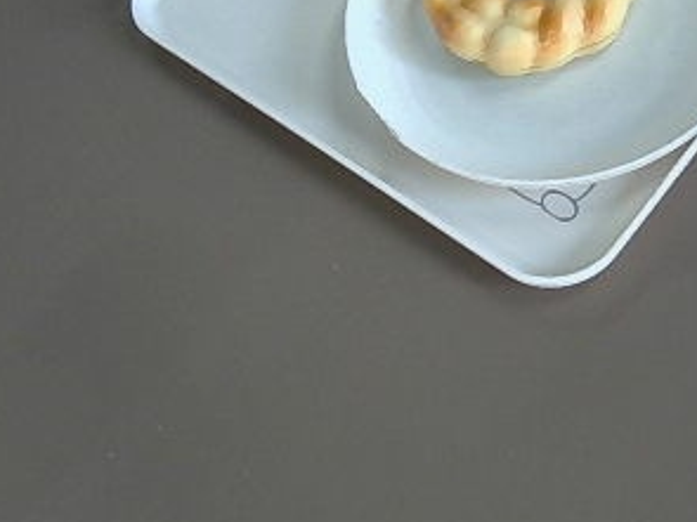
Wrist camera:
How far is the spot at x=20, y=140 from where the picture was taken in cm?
Its depth is about 59.6 cm.
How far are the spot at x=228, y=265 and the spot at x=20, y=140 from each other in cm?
~15.0 cm
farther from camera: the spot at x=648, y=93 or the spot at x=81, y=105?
The spot at x=81, y=105 is the more distant one.
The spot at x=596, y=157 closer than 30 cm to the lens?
nope
